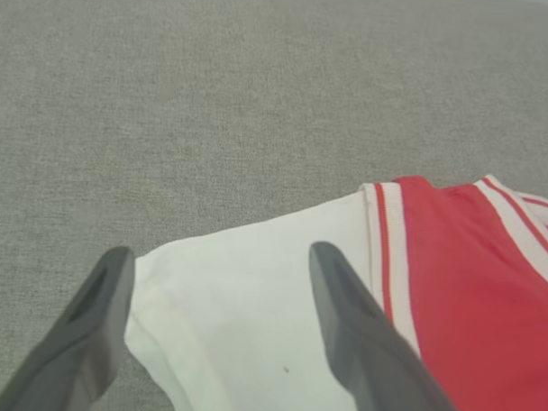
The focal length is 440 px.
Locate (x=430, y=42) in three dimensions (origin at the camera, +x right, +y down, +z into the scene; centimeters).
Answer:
(11.5, -12.1, 33.8)

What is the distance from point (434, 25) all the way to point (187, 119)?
223 mm

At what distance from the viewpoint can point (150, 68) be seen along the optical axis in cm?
26.9

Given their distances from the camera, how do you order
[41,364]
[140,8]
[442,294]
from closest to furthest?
[41,364] → [442,294] → [140,8]

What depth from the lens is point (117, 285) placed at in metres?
0.088

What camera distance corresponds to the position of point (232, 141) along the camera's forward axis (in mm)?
245

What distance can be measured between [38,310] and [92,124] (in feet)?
0.349

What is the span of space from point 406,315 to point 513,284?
0.191 ft

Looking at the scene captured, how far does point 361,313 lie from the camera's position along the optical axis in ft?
0.272

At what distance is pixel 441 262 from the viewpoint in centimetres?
21.0

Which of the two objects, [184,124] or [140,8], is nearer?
[184,124]

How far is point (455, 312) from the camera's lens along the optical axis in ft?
0.666

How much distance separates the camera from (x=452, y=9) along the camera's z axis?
1.242 ft

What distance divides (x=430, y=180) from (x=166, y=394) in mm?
180

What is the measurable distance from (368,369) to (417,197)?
161 millimetres

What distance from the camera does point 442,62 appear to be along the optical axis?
323 millimetres

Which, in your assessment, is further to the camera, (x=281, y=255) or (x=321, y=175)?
(x=321, y=175)

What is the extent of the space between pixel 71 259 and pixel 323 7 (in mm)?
267

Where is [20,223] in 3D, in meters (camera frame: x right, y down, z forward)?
(-0.119, 0.008, 0.198)

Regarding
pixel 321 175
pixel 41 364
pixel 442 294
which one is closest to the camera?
pixel 41 364

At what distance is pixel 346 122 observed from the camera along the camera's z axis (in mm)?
269

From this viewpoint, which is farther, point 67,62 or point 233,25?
point 233,25

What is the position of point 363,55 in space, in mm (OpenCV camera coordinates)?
(61, -103, 312)
